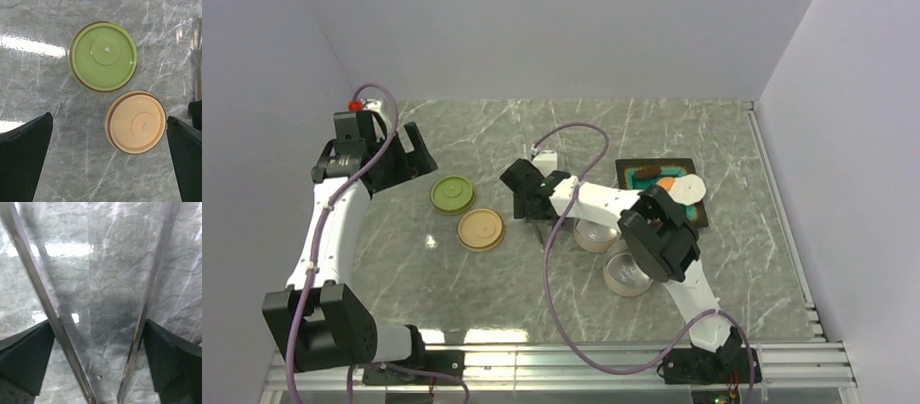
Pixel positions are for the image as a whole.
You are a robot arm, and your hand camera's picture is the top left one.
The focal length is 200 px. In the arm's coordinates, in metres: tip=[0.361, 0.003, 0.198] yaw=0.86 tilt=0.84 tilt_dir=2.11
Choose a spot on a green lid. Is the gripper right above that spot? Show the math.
Green lid: at (103, 56)
Going straight down, the gripper lands at: (76, 96)
Gap right in the picture ≈ 0.040 m
Gap up in the picture ≈ 0.064 m
Picture right, in the arm's axes = (cos(yaw), sin(yaw)) = (cos(0.86), sin(0.86)) = (0.652, 0.758)
Picture up, in the arm's axes = (-sin(yaw), cos(yaw)) = (-0.758, 0.652)
Move = gap right × picture right + gap up × picture up = 0.040 × (0.652, 0.758) + 0.064 × (-0.758, 0.652) = (-0.022, 0.072) m
New position = tip + move = (0.361, 0.003) + (-0.022, 0.072) = (0.339, 0.075) m
Length of the move = √((-0.022)² + 0.072²) = 0.075 m
Lined up (within 0.02 m)? 0.075 ≥ 0.02, so no
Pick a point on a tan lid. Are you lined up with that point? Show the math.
Tan lid: at (136, 121)
Going straight down, the gripper lands at: (76, 96)
Gap right in the picture ≈ 0.102 m
Gap up in the picture ≈ -0.047 m
Picture right, in the arm's axes = (cos(yaw), sin(yaw)) = (cos(0.86), sin(0.86)) = (0.652, 0.758)
Picture up, in the arm's axes = (-sin(yaw), cos(yaw)) = (-0.758, 0.652)
Move = gap right × picture right + gap up × picture up = 0.102 × (0.652, 0.758) + (-0.047) × (-0.758, 0.652) = (0.102, 0.047) m
New position = tip + move = (0.361, 0.003) + (0.102, 0.047) = (0.463, 0.050) m
Length of the move = √(0.102² + 0.047²) = 0.112 m
Lined up (within 0.02 m)? 0.112 ≥ 0.02, so no
